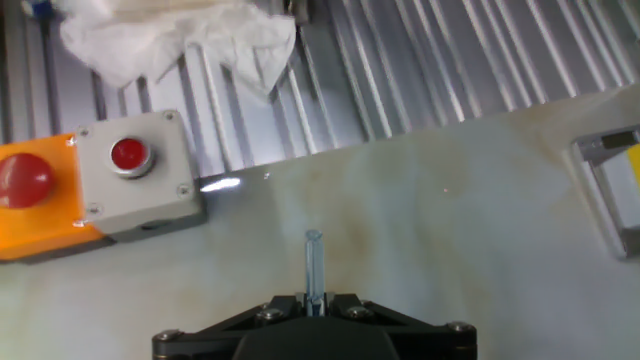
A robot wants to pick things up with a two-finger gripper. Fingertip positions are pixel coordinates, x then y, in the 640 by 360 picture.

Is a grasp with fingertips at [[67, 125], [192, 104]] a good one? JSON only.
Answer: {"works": false, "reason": "slips"}

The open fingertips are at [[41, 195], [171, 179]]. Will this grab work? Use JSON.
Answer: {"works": false, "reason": "finger_hits_object"}

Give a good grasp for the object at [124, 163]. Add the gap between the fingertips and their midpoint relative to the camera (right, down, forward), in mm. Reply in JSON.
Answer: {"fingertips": [[75, 184], [204, 156]], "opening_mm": 90, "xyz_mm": [-132, -4, 330]}

